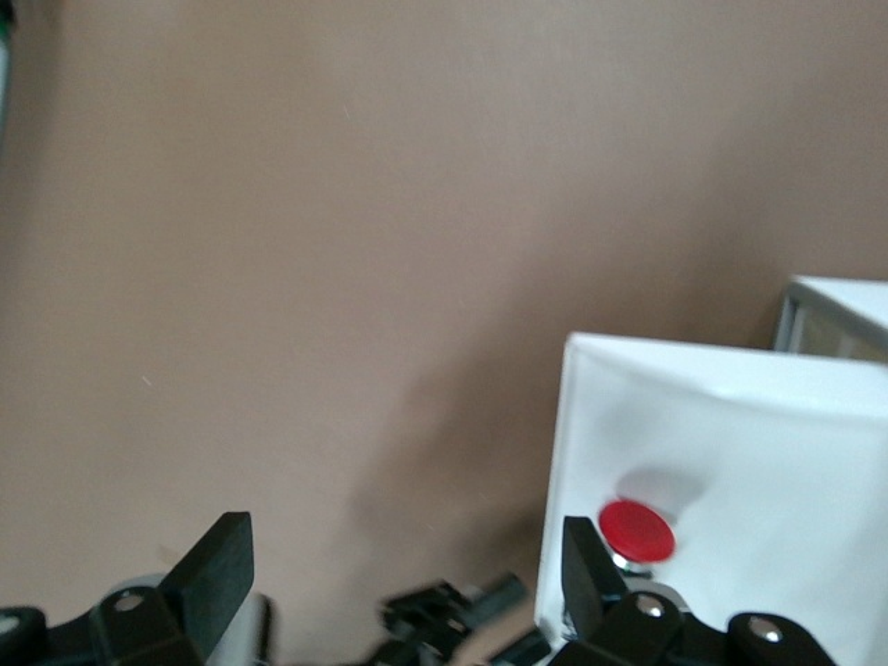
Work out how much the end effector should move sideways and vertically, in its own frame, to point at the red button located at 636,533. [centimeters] right: 10.4, down: 4.9
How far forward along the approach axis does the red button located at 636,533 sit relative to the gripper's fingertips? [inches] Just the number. 3.6
